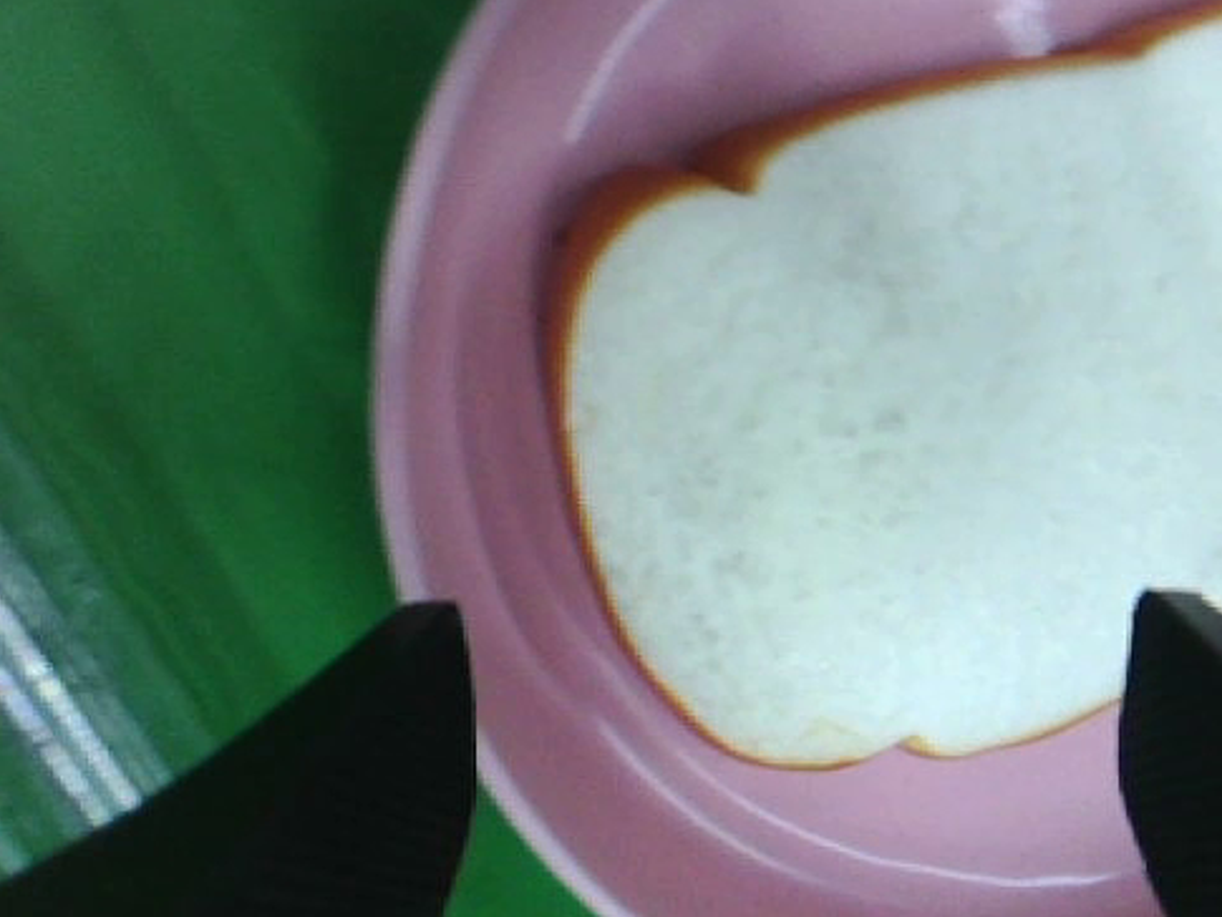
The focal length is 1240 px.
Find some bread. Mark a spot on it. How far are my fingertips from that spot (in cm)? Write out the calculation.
Where the fingertips would meet: at (793, 684), depth ~ 12.1 cm
Bread: at (968, 356), depth ~ 17.6 cm
Forward = object depth - fingertip depth = 17.6 - 12.1 = 5.5 cm
Right of the fingertips ~ 2.5 cm
Down from the fingertips ~ -3.2 cm
Total distance = sqrt(forward**2 + right**2 + down**2) = sqrt(5.5**2 + 2.5**2 + (-3.2)**2) = 6.8 cm
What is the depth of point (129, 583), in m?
0.181
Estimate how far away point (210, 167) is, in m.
0.173
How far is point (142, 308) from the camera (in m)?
0.175
